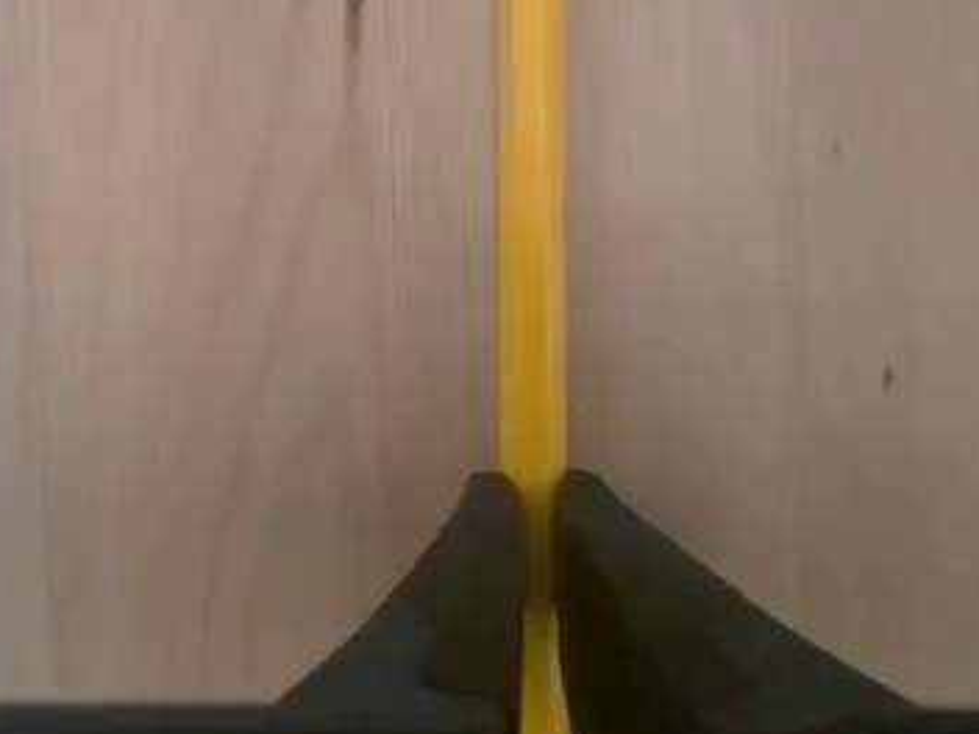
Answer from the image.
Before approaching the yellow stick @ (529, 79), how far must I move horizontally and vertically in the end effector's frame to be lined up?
3 millimetres to the left, 53 millimetres up
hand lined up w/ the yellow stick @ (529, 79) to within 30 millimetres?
No
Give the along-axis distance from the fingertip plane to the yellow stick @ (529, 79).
6 millimetres
